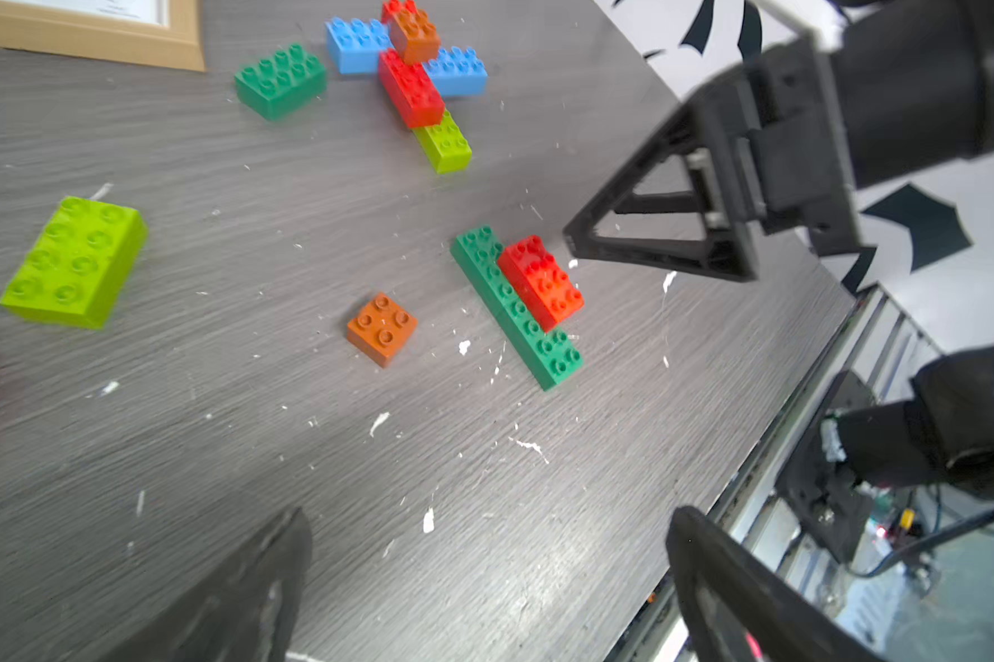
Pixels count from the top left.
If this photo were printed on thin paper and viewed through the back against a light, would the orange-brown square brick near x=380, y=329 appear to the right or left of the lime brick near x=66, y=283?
Left.

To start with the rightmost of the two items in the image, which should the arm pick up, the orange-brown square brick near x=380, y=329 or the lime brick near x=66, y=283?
The orange-brown square brick.

